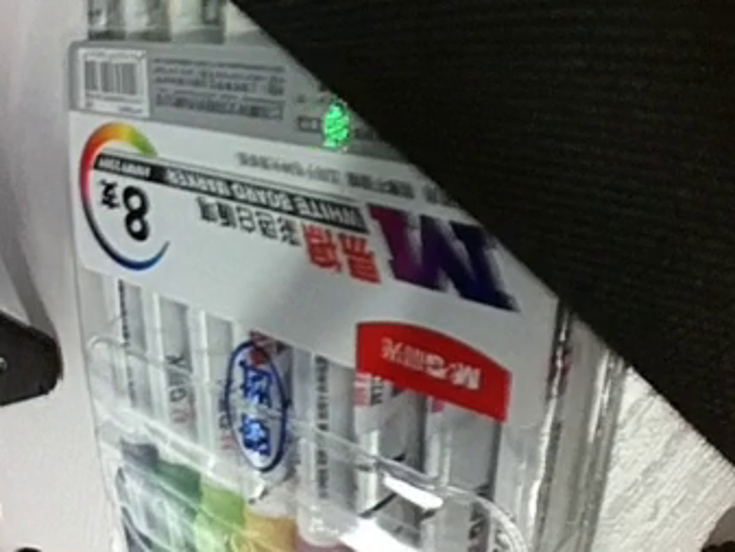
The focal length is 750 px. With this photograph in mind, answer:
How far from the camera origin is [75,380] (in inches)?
7.21

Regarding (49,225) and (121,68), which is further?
(49,225)

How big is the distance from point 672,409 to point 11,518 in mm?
248

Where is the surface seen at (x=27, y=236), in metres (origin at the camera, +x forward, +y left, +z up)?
(0.177, 0.086, 0.009)

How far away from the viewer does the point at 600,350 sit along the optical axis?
93 mm

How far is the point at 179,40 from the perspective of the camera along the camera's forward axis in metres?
0.11

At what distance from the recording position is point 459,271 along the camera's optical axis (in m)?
0.10

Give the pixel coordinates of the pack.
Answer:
[312, 413]

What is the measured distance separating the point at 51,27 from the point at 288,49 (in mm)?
78

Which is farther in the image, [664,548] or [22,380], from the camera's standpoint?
[22,380]

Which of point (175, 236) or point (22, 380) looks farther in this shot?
point (22, 380)

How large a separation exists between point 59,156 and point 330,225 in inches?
3.37

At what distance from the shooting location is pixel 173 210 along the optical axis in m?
0.12

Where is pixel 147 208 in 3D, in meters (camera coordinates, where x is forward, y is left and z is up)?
(0.124, 0.037, 0.011)

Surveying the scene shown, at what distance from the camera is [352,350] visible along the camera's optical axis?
0.352 ft

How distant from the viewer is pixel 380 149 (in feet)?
0.32

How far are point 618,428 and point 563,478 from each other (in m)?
0.01

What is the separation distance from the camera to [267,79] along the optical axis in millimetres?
104
